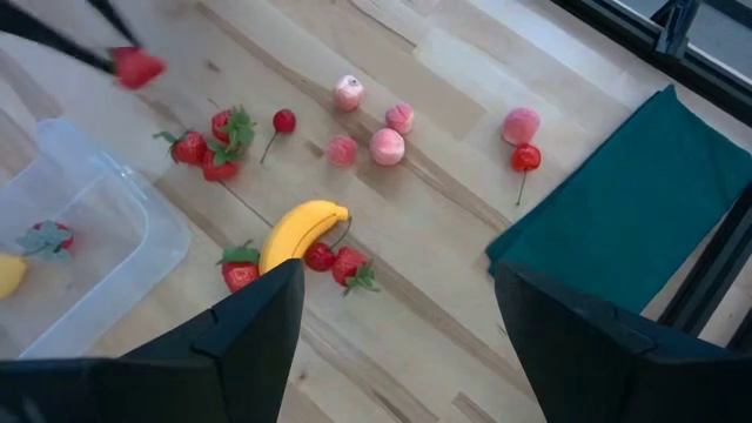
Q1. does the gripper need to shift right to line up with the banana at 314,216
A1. no

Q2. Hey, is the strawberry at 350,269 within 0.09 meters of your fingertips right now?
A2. no

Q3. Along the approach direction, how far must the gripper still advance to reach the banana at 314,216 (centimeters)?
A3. 21.0

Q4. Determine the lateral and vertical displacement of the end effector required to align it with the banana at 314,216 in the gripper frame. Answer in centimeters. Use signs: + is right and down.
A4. [-6.4, 6.5]

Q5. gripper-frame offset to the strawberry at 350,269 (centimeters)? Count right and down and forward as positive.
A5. [-3.2, 10.3, 18.6]

